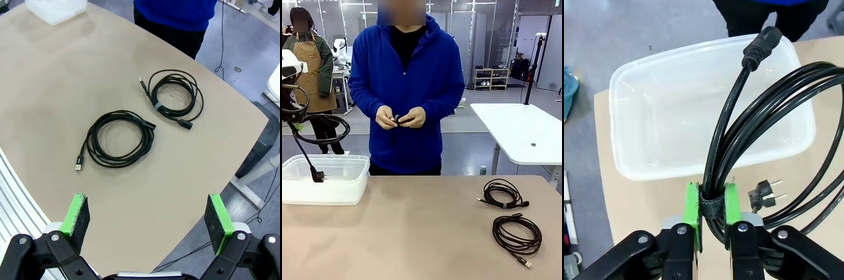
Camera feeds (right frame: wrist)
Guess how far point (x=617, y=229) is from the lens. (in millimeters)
Point (x=617, y=229) sits about 502 millimeters away.
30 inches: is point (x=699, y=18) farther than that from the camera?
yes
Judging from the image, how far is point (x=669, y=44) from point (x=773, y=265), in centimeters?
It comes to 163.2 centimeters.
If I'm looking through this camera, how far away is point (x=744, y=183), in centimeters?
47.3 centimeters, roughly.
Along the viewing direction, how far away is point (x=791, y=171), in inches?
Around 18.1 inches.
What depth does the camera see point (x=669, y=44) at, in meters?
1.555 meters, roughly.
